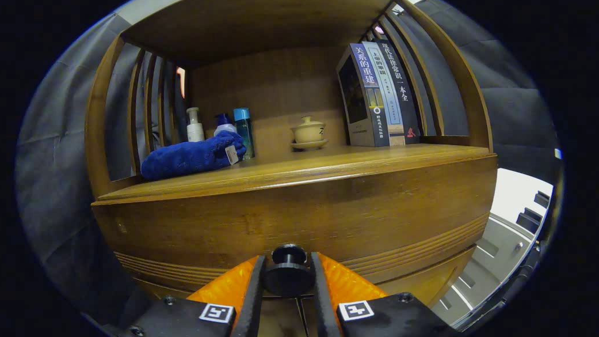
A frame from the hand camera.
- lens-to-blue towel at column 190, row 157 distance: 257 mm
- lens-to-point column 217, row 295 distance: 71 mm
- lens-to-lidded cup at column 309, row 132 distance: 417 mm
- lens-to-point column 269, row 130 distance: 517 mm
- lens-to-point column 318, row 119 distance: 517 mm
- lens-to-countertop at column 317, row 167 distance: 154 mm
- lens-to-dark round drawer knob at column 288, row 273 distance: 106 mm
